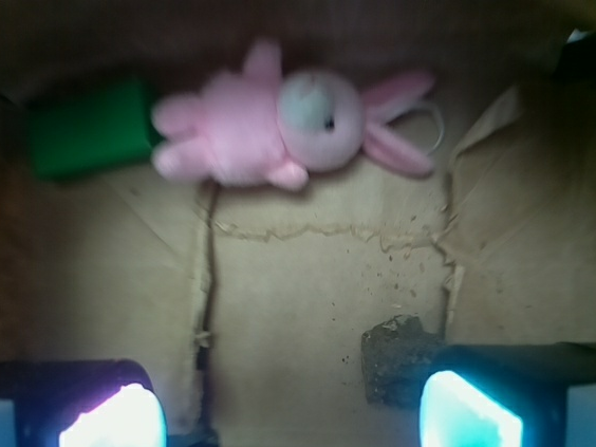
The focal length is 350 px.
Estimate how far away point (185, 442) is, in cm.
16.3
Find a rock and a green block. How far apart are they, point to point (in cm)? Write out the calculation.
Rock: pixel (398, 354), depth ≈ 15.1 cm
Green block: pixel (93, 131), depth ≈ 14.7 cm
Offset across the image ≈ 16.5 cm
Depth offset = 15.1 - 14.7 = 0.4 cm
Straight-line distance = √(offset across the image² + depth offset²) = √(16.5² + 0.4²) = 16.5 cm
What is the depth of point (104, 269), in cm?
17.0
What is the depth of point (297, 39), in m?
0.141
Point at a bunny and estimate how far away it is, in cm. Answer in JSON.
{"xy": [293, 127], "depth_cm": 12.2}
